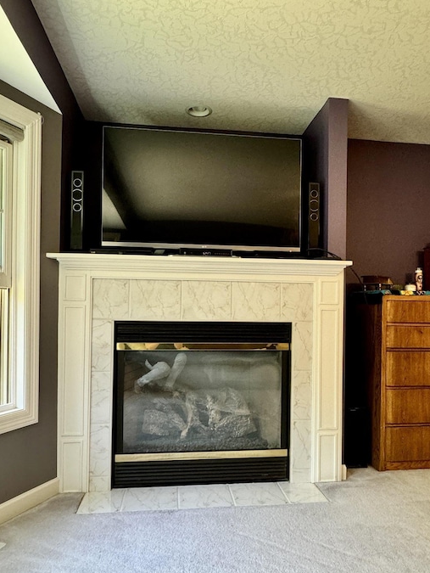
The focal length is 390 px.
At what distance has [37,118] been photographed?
215cm

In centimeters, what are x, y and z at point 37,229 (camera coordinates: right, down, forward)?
(-96, -30, 214)

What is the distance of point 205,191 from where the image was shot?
8.71ft

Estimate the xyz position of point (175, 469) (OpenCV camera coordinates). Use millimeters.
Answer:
(-245, 1131, 2329)

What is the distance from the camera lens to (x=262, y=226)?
266cm

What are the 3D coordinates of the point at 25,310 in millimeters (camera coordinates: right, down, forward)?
(-999, 129, 2066)

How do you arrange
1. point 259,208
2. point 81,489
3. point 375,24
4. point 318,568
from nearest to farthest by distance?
point 318,568 → point 375,24 → point 81,489 → point 259,208

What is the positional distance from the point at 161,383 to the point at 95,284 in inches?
29.0

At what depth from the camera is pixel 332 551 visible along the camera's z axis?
1627 millimetres

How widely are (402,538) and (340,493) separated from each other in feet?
1.63

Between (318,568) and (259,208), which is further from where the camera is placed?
(259,208)

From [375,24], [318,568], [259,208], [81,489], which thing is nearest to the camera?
[318,568]

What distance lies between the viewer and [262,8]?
5.90ft

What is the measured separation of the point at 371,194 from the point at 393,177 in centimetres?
24

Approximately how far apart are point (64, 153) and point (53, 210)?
414 mm

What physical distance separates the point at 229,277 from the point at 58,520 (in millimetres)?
1584

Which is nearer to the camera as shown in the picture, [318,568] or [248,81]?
[318,568]

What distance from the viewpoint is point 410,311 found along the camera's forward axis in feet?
8.27

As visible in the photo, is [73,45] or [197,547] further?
[73,45]

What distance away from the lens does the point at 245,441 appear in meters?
2.43

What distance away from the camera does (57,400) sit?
223 centimetres

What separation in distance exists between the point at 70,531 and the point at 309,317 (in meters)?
1.74

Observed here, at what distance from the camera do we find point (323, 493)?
2200mm
